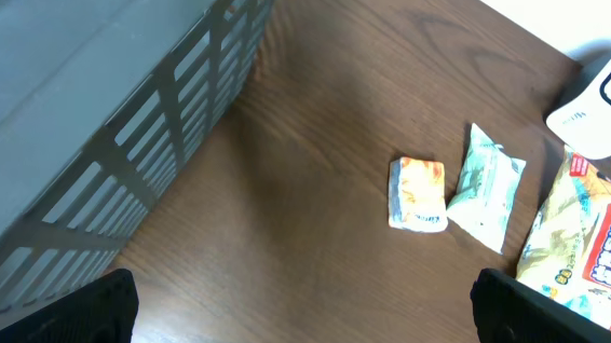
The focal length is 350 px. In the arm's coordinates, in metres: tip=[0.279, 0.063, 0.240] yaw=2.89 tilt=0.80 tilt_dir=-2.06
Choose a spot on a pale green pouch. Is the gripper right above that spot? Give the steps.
Pale green pouch: at (479, 207)
Where the gripper would land: (235, 283)
Offset right in the picture ≈ 0.242 m
Offset up in the picture ≈ 0.077 m
Picture right, in the arm's axes = (cos(yaw), sin(yaw)) = (cos(2.89), sin(2.89)) = (-0.969, 0.249)
Picture up, in the arm's axes = (-sin(yaw), cos(yaw)) = (-0.249, -0.969)
Move = offset right × picture right + offset up × picture up = 0.242 × (-0.969, 0.249) + 0.077 × (-0.249, -0.969) = (-0.254, -0.014) m
Goal = tip + move = (0.279, 0.063) + (-0.254, -0.014) = (0.025, 0.049) m
Length of the move = √((-0.254)² + (-0.014)²) = 0.254 m
Lined up (within 0.02 m)? 0.254 ≥ 0.02, so no
